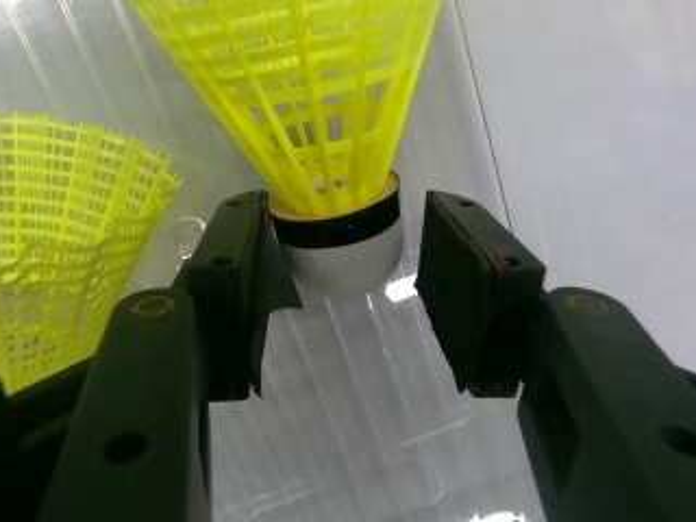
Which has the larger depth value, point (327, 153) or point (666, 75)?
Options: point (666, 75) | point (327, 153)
point (666, 75)
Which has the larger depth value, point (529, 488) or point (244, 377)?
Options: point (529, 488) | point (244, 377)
point (529, 488)
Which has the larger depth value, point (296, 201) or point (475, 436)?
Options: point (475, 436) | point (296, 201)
point (475, 436)
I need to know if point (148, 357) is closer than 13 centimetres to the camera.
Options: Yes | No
Yes
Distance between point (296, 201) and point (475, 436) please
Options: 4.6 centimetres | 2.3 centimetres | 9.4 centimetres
9.4 centimetres
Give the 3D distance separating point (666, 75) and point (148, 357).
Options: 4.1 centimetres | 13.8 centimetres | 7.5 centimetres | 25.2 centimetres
13.8 centimetres
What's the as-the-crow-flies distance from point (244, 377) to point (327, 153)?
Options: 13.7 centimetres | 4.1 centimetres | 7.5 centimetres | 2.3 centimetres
4.1 centimetres
